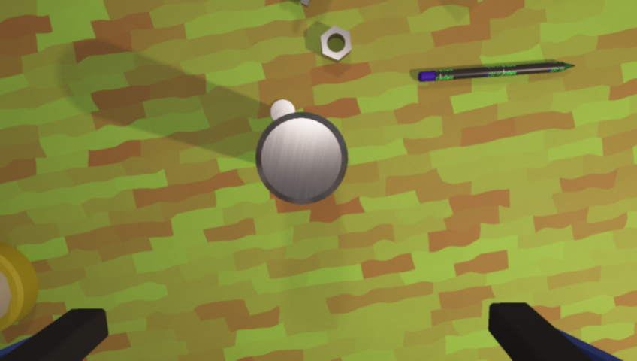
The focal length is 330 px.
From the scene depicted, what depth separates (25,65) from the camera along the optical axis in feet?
1.019

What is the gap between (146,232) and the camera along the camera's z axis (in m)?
0.330

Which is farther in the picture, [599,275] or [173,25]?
[599,275]

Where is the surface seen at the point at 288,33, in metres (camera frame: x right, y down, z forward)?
(-0.028, -0.135, 0.307)

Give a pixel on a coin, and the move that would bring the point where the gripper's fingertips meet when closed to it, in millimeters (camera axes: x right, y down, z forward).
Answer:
(281, 108), offset (-28, -105, 223)

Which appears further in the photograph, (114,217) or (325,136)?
(114,217)

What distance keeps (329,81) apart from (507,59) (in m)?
0.166

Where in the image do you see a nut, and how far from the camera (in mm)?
[338, 34], 298 mm

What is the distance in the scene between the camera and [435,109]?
1.033 ft

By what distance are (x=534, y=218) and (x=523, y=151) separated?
6.7cm

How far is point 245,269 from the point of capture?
33.4 cm

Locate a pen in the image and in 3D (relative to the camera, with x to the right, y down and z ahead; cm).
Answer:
(493,71), at (15.8, -9.8, 30.2)

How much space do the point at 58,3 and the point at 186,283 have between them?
286 mm

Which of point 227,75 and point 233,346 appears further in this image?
point 233,346

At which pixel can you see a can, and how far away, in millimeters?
(301, 158), 187 millimeters

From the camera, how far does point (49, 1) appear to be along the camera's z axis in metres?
0.304

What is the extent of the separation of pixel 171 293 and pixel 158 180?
11.6cm

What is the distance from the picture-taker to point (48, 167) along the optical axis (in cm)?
32.2

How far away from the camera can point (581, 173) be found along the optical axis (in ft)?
1.056

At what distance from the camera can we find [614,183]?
0.323 meters

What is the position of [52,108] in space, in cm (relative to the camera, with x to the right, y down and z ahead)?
(-25.1, -6.8, 31.5)
